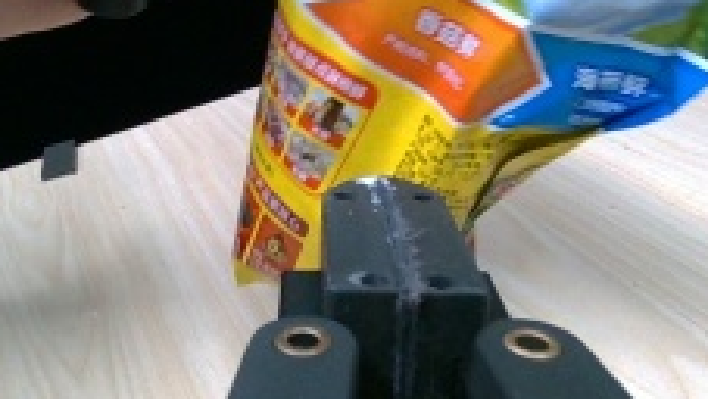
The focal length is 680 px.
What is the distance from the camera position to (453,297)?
0.077 meters

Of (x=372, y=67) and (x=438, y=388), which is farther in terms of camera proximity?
(x=372, y=67)

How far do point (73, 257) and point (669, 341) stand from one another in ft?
0.858

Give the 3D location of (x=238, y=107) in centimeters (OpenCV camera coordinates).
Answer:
(-7.8, -6.2, 45.3)

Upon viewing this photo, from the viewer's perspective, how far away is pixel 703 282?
260 millimetres

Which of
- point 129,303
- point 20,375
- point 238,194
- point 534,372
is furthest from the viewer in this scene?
point 238,194

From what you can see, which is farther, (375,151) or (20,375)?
(20,375)

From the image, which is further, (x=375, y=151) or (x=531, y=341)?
(x=375, y=151)

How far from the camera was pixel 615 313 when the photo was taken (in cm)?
25.2

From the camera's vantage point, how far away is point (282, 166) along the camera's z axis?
193mm

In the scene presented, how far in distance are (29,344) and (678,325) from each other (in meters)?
0.250

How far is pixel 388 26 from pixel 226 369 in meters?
0.148

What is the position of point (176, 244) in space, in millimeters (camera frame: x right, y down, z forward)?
(-86, 22, 324)

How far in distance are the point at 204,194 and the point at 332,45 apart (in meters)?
0.207

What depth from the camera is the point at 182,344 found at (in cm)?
26.5

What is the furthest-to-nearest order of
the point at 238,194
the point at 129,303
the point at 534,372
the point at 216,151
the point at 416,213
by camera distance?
the point at 216,151 → the point at 238,194 → the point at 129,303 → the point at 416,213 → the point at 534,372

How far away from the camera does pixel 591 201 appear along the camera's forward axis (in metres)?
0.313

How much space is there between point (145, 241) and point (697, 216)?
0.250m

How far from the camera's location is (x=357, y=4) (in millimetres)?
166

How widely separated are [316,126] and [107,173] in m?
0.257

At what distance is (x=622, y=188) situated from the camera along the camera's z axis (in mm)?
318

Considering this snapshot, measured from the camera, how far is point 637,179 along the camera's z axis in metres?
0.323

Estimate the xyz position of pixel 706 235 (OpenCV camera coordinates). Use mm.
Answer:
(141, 14, 283)
